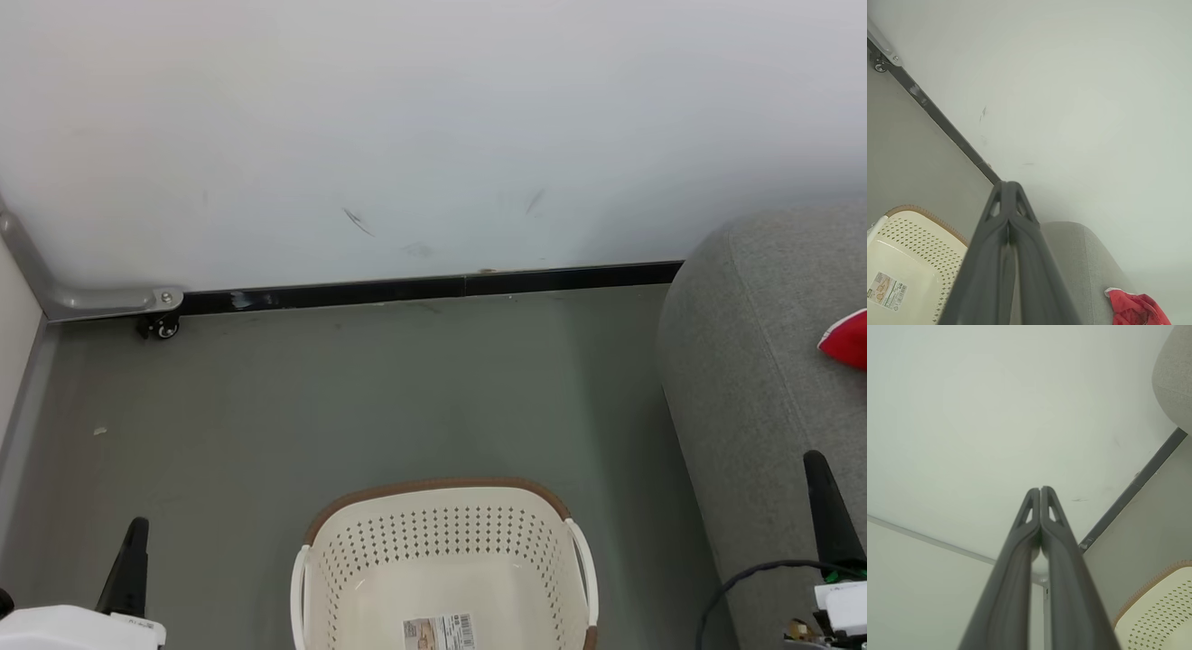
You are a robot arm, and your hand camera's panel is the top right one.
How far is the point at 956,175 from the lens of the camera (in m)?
0.82

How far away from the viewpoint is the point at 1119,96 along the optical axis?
72.7 centimetres

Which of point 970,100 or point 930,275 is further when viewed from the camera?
point 970,100

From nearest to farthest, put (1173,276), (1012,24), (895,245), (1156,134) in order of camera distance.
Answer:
1. (895,245)
2. (1012,24)
3. (1156,134)
4. (1173,276)

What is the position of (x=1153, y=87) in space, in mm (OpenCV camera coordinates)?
(378, -228, 701)

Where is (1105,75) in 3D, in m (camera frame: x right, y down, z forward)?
(0.229, -0.266, 0.696)

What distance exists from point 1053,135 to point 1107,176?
0.942 ft

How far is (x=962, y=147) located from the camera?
0.90m

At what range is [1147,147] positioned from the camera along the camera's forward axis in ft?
2.67

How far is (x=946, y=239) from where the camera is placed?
0.51 meters

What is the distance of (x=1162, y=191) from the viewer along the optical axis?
917 mm

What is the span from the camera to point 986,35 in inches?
26.09

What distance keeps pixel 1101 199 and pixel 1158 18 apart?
2.179ft

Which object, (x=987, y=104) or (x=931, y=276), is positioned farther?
(x=987, y=104)

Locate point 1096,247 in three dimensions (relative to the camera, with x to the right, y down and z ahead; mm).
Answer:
(217, 276, 711)

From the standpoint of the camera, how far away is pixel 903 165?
63.6 centimetres

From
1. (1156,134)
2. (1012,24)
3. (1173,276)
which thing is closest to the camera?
(1012,24)

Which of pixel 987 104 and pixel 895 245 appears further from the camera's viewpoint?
pixel 987 104

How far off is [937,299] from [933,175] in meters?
0.38

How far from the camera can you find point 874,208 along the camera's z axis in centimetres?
51.2

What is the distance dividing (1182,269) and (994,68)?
137.8 centimetres

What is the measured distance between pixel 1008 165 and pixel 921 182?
0.37 metres

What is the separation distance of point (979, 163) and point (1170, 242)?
0.99m
